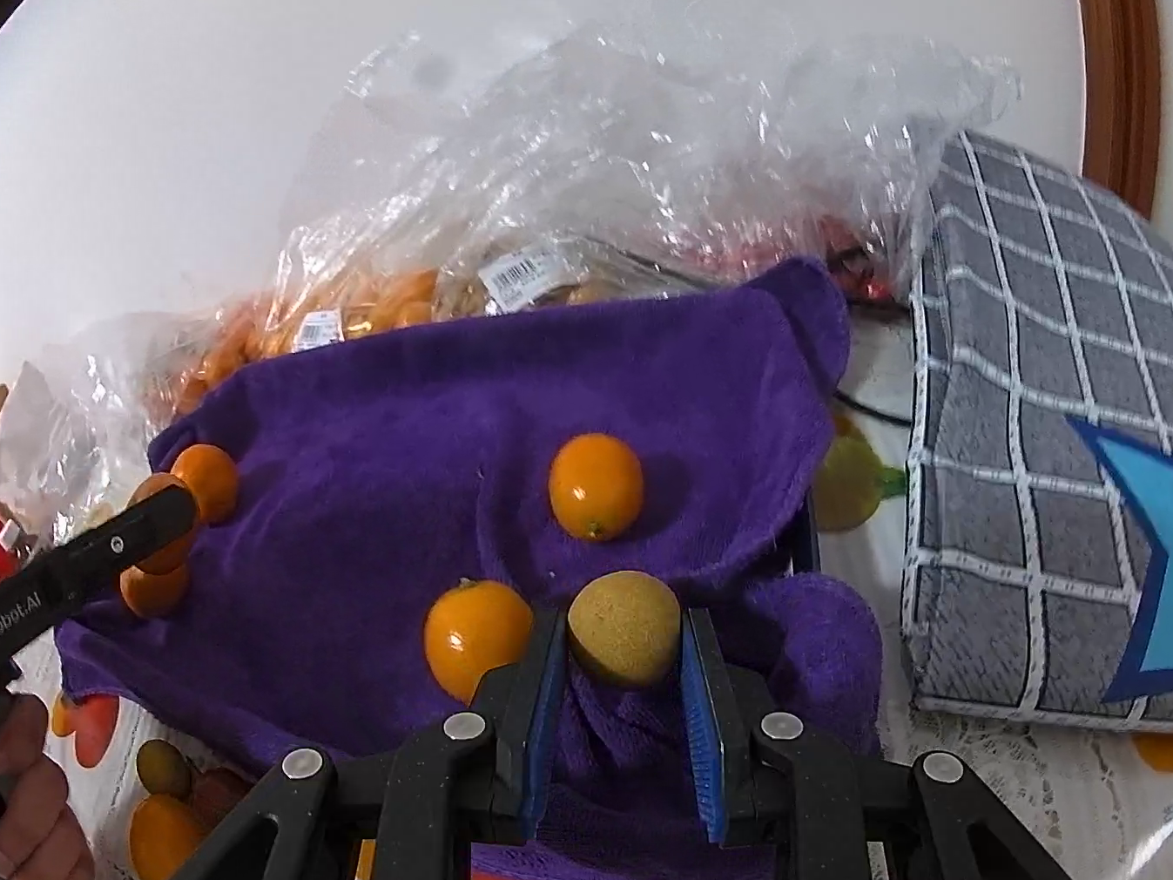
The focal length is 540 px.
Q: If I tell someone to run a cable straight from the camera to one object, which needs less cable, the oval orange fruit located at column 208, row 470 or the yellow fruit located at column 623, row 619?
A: the yellow fruit
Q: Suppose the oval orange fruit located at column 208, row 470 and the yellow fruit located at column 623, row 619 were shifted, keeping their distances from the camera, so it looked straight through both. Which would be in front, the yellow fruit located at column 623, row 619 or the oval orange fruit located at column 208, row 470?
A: the yellow fruit
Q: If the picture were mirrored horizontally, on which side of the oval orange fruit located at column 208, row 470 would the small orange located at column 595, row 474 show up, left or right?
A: left
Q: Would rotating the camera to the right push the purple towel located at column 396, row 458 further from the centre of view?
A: yes
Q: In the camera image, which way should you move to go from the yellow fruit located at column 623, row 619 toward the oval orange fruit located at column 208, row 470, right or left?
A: left
